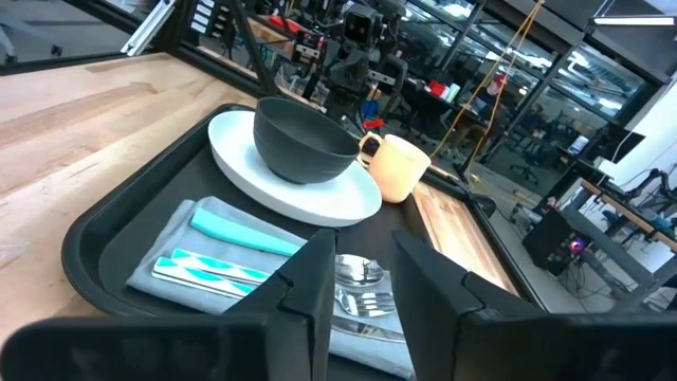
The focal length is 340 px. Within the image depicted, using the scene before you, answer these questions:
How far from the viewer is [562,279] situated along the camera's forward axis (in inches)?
122.12

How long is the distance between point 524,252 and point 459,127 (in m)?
1.482

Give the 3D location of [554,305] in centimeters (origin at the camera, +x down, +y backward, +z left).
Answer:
(87.8, -256.9, -165.1)

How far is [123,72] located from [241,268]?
445mm

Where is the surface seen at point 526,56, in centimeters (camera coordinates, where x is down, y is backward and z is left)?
(-150.5, -385.3, -214.9)

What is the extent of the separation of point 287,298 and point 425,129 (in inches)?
158.94

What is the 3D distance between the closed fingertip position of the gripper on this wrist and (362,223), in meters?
0.381

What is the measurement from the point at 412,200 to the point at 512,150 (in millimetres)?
4047

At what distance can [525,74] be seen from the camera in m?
3.907

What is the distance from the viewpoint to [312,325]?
6.4 cm

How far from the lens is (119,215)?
0.949 ft

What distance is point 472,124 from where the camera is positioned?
3.798 m

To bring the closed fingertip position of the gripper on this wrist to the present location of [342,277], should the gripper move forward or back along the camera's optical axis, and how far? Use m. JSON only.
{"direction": "forward", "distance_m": 0.232}

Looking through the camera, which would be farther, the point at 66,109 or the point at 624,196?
the point at 624,196

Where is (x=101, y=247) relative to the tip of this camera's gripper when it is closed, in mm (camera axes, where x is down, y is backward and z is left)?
(26, -155, 194)

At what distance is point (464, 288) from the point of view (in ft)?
0.217

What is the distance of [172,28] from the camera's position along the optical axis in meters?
0.727

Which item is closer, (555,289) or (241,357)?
(241,357)

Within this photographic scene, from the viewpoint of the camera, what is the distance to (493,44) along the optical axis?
12.629 ft

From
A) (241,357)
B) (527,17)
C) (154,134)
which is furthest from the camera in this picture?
(527,17)

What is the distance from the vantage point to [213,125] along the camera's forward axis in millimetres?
470

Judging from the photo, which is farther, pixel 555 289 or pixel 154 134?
pixel 555 289

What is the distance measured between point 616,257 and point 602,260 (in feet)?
0.955

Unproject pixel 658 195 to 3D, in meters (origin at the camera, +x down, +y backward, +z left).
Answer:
(0.047, -2.702, -2.564)

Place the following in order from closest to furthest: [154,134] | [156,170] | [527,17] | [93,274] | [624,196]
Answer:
[93,274]
[156,170]
[154,134]
[624,196]
[527,17]

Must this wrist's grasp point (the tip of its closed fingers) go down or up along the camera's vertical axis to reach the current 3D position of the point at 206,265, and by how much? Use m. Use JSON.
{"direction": "down", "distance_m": 0.043}

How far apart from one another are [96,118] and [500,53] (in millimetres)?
4326
